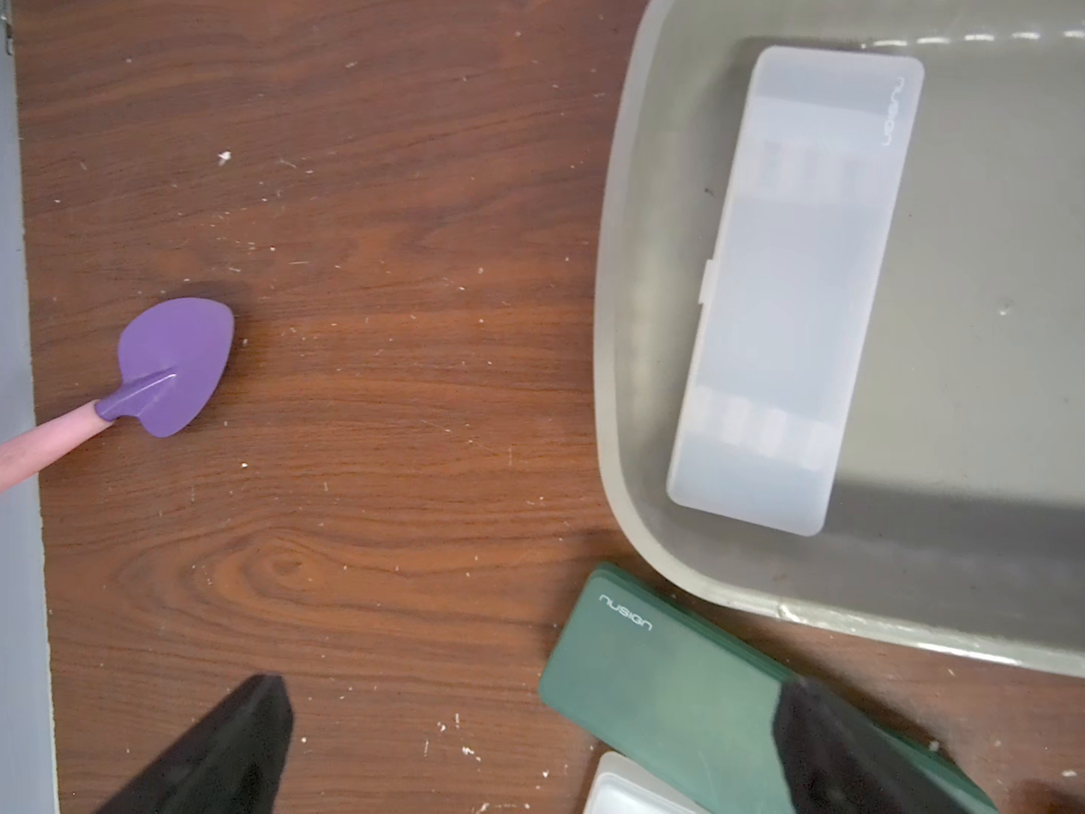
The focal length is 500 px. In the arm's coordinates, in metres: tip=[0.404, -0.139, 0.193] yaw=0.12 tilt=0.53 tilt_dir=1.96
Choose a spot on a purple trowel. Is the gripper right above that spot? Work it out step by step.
Purple trowel: pixel (173, 366)
Spot straight below the gripper: (582, 502)
Offset right in the picture ≈ -0.249 m
Offset up in the picture ≈ 0.073 m
Picture right, in the arm's axes = (cos(yaw), sin(yaw)) = (cos(0.12), sin(0.12)) = (0.993, 0.120)
Picture up, in the arm's axes = (-sin(yaw), cos(yaw)) = (-0.120, 0.993)
Move = offset right * picture right + offset up * picture up = -0.249 * (0.993, 0.120) + 0.073 * (-0.120, 0.993) = (-0.256, 0.043) m
New position = tip + move = (0.404, -0.139) + (-0.256, 0.043) = (0.148, -0.096) m
Length of the move = sqrt((-0.256)^2 + 0.043^2) = 0.260 m
Lined up (within 0.02 m)? 0.260 >= 0.02, so no
